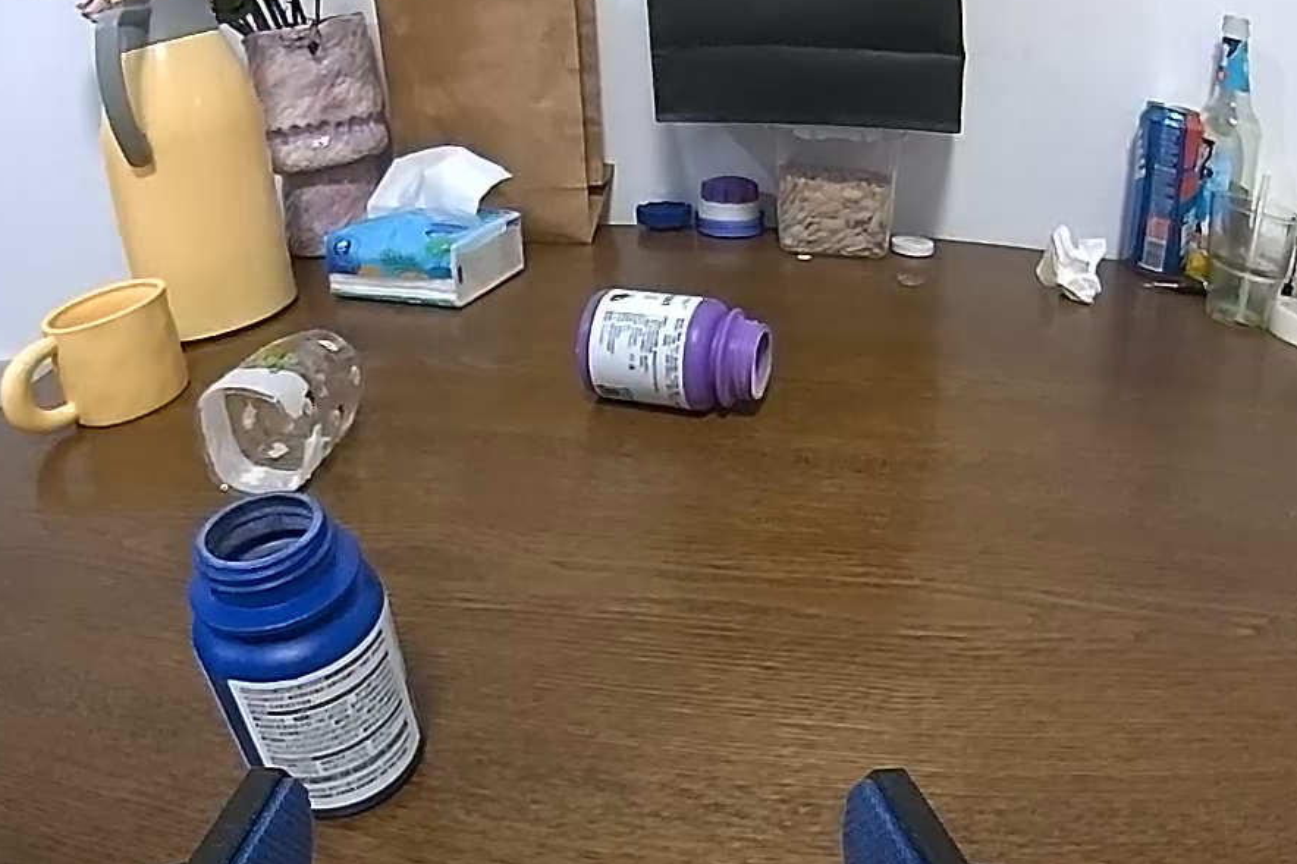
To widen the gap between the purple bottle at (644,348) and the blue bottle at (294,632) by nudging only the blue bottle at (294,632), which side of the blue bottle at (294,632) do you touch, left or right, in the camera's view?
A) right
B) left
A)
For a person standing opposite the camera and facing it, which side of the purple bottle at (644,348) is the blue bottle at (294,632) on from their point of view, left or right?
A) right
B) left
A)
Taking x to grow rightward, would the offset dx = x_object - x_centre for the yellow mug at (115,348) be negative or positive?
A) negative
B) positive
A)
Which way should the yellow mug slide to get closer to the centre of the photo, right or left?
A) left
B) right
B)
